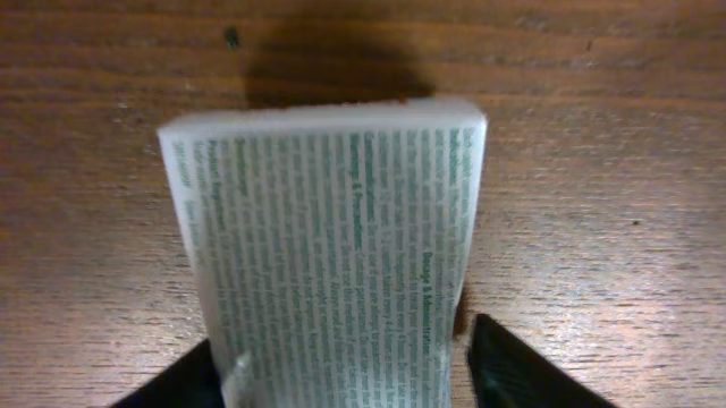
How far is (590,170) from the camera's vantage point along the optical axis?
0.090 metres

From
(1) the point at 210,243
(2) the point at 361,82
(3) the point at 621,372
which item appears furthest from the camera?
(3) the point at 621,372

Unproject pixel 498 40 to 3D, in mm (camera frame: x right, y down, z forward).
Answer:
(30, -36, 81)

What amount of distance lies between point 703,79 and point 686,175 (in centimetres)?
2.2

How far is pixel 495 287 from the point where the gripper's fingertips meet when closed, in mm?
39

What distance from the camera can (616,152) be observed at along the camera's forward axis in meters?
0.088

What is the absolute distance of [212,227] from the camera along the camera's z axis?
61 mm

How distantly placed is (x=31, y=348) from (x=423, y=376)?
11.6cm

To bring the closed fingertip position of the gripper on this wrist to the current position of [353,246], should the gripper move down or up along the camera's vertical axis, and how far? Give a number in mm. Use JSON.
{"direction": "up", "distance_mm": 27}

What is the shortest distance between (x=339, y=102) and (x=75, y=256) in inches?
3.25

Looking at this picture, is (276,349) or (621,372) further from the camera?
(621,372)

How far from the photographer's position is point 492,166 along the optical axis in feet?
0.294

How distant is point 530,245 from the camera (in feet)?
0.314

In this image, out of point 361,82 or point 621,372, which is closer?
point 361,82

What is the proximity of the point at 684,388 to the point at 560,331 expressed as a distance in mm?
45

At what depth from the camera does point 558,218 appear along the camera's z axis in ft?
0.307

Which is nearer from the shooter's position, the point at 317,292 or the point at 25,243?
the point at 317,292

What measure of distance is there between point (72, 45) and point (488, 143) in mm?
98

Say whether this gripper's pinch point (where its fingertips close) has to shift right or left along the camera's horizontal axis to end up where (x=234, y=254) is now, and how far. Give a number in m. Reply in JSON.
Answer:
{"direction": "left", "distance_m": 0.021}

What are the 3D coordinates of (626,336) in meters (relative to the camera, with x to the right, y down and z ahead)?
(0.075, 0.038, 0.104)

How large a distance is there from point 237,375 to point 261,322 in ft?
0.047

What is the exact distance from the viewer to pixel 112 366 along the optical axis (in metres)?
0.110

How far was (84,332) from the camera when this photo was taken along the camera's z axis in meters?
0.106

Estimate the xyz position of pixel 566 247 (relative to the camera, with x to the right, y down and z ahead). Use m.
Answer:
(0.053, 0.011, 0.096)

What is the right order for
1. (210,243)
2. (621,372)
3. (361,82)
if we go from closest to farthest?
(210,243), (361,82), (621,372)

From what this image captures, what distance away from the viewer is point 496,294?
101 millimetres

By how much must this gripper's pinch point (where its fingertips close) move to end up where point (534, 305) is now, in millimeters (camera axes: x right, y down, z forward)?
(48, -6, 6)
